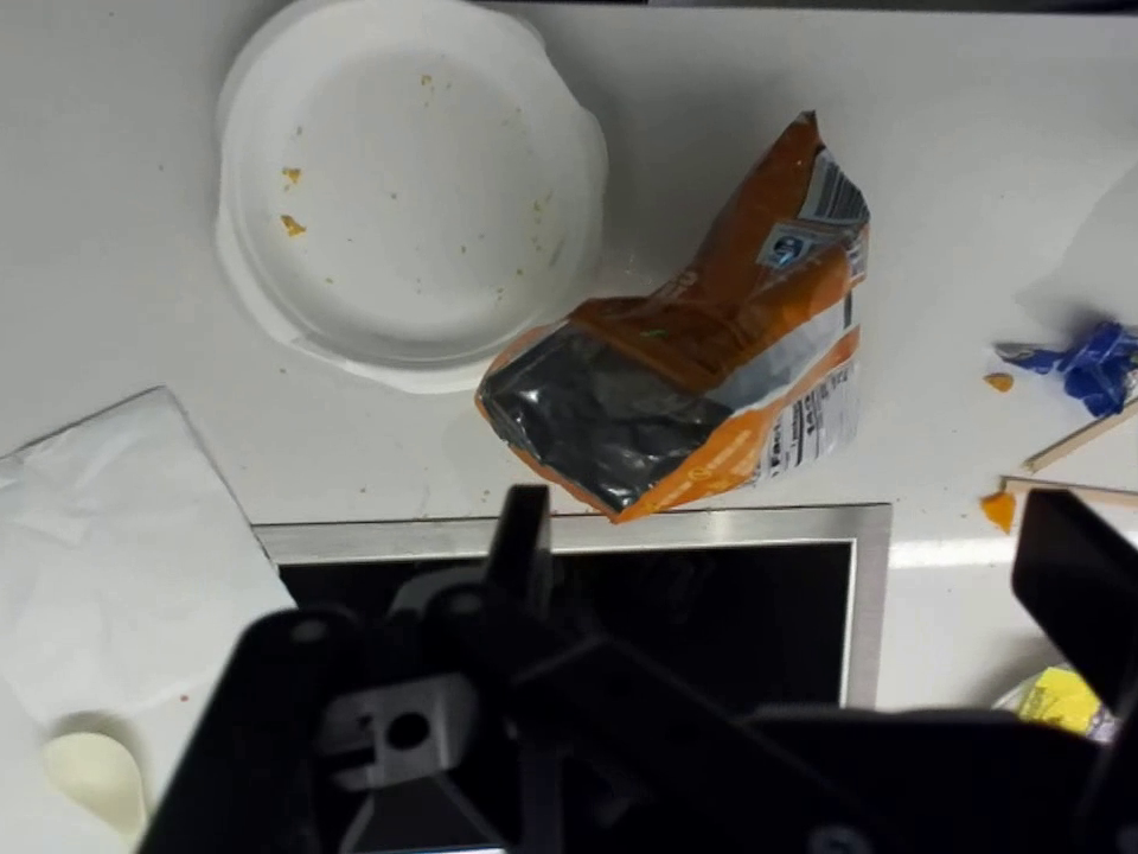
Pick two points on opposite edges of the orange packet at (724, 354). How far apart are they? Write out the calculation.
Physical size ≈ 13.0 cm
Edges: (560, 485), (867, 242)
Size in the image = √((867 - 560)² + (485 - 242)²) = 392 px
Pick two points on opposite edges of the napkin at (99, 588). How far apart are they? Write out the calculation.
Physical size ≈ 12.2 cm
Edges: (20, 450), (164, 702)
Size in the image = √((164 - 20)² + (702 - 450)²) = 290 px
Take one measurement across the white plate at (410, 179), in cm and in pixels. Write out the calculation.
Physical size ≈ 14.1 cm
Edges: (219, 194), (604, 198)
Size in the image = √((604 - 219)² + (198 - 194)²) = 385 px
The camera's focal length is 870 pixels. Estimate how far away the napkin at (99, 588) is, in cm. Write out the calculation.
Distance = focal length · physical size / size in the image = 870 · 12.2 / 290 = 36.6 cm
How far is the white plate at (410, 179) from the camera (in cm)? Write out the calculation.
Distance = focal length · physical size / size in the image = 870 · 14.1 / 385 = 31.9 cm
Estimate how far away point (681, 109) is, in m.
0.34
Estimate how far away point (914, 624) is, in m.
0.41
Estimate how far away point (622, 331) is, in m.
0.25
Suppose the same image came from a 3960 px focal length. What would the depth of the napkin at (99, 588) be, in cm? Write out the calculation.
Distance = focal length · physical size / size in the image = 3960 · 12.2 / 290 = 166.6 cm
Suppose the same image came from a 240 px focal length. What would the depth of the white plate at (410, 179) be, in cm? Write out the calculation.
Distance = focal length · physical size / size in the image = 240 · 14.1 / 385 = 8.8 cm
